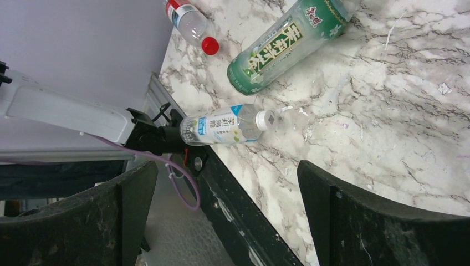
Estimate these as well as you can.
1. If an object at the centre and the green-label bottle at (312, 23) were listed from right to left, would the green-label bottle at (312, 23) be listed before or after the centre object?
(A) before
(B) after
A
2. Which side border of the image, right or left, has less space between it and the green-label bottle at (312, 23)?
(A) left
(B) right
B
